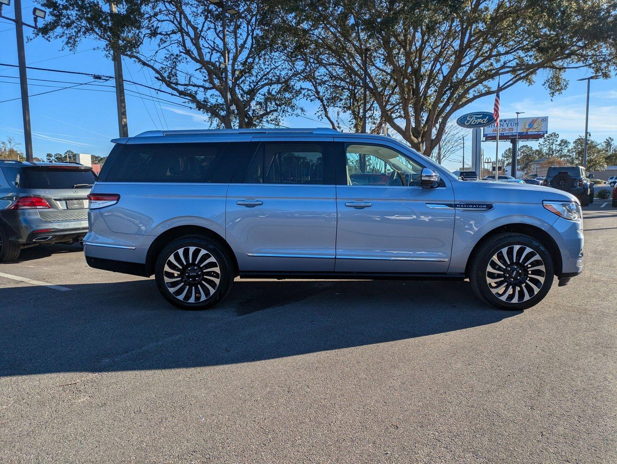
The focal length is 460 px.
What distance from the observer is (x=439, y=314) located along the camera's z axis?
5.06 m

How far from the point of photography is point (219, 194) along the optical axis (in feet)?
16.9

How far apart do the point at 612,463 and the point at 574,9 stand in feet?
56.8

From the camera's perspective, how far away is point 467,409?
303 cm

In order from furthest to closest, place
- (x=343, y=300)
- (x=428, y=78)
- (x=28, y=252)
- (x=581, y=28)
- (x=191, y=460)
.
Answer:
1. (x=428, y=78)
2. (x=581, y=28)
3. (x=28, y=252)
4. (x=343, y=300)
5. (x=191, y=460)

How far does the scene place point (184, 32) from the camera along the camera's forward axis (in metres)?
18.7

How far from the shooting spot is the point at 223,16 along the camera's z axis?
1559 cm

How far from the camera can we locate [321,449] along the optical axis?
2594mm

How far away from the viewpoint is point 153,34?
1855cm

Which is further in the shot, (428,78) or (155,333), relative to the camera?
(428,78)

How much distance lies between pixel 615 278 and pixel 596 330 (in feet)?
8.96

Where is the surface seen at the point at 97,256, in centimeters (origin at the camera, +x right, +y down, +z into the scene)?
(-244, 28, 538)

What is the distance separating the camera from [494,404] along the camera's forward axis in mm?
3092

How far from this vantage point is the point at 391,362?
12.4ft

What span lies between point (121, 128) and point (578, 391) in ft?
54.5

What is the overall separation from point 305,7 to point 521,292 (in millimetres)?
14902

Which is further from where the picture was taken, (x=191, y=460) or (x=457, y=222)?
(x=457, y=222)

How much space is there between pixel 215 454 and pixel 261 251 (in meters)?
2.80

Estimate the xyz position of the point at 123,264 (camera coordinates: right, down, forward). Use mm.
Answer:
(-2118, 369, 5309)

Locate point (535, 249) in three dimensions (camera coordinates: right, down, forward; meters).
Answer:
(2.43, 0.19, 4.98)

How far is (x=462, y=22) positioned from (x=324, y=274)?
14.9m

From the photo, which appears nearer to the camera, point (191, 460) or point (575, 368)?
point (191, 460)

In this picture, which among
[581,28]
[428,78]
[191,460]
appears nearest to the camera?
[191,460]
